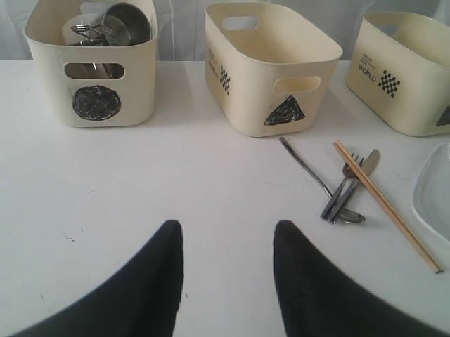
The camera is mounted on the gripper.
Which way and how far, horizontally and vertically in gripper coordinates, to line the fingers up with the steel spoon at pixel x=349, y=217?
Move the gripper 15.8 centimetres to the right and 16.2 centimetres down.
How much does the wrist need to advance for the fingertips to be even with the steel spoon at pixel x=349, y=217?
Close to 28.8 centimetres.
